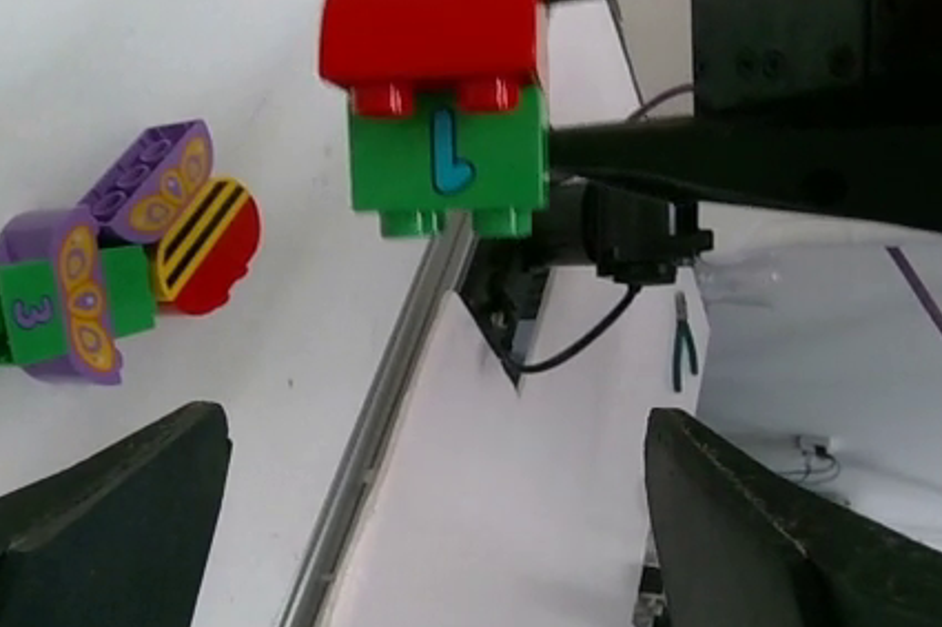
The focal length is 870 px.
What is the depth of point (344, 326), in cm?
47.5
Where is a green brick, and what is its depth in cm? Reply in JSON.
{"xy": [490, 176], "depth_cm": 14.3}
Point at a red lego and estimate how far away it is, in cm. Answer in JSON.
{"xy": [402, 32], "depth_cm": 13.0}
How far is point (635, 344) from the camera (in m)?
0.908
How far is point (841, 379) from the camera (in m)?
1.353
